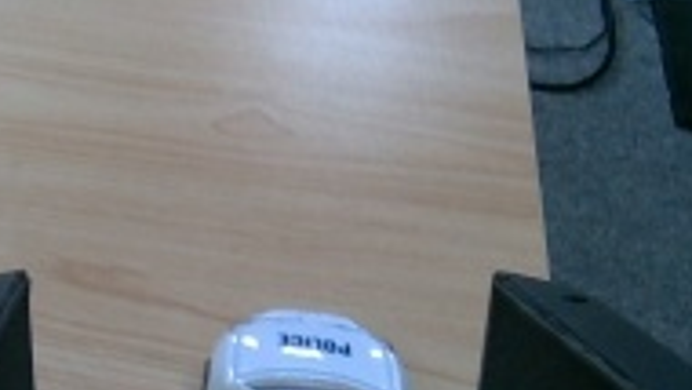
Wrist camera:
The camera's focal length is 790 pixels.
camera-to-point [245, 5] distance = 10.0 inches
distance camera to point [438, 52] = 10.0 inches
point [238, 176] depth from viewpoint = 8.1 inches
